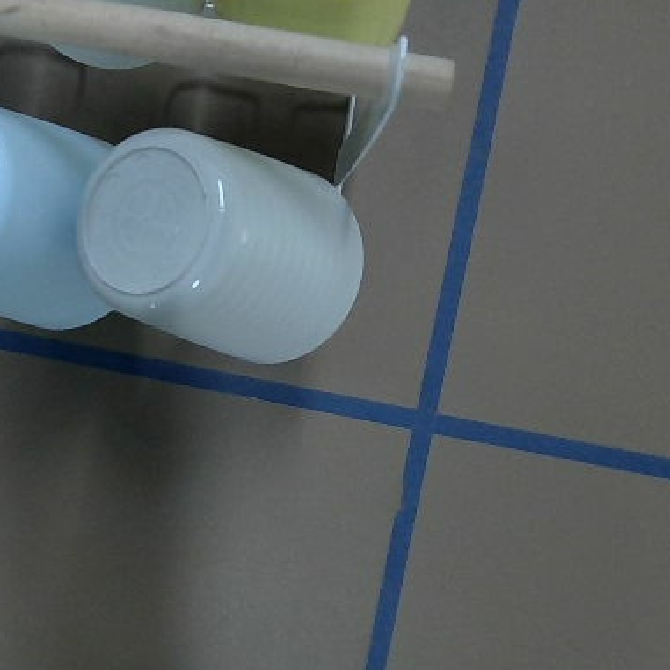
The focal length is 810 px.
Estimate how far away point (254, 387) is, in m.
0.392
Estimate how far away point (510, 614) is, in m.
0.391
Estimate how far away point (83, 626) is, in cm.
39.1
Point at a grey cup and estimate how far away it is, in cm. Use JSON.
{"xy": [220, 257], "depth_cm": 23.0}
